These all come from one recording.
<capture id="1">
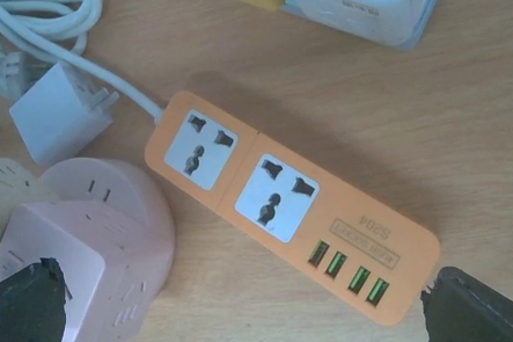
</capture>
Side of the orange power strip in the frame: right.
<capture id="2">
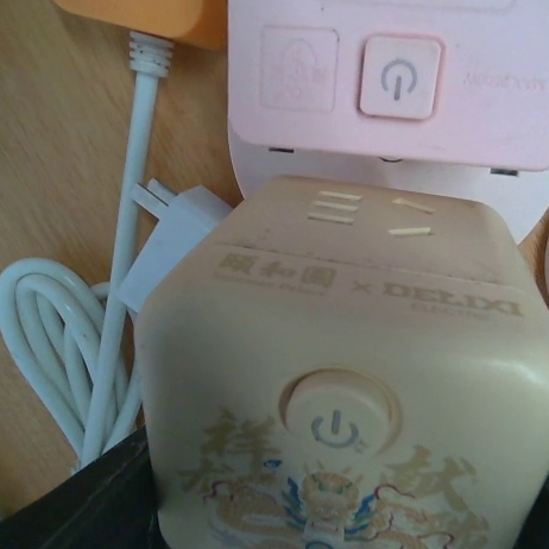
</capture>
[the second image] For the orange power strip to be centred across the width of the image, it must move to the right.
